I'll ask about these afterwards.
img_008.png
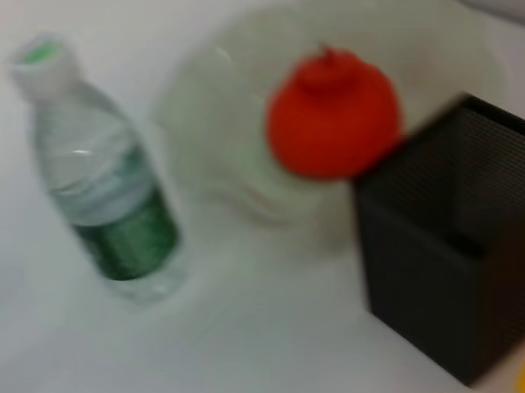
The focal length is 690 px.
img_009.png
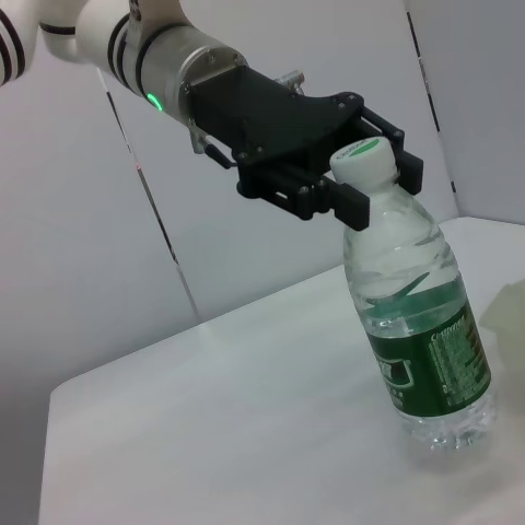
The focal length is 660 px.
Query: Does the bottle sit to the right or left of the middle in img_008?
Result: left
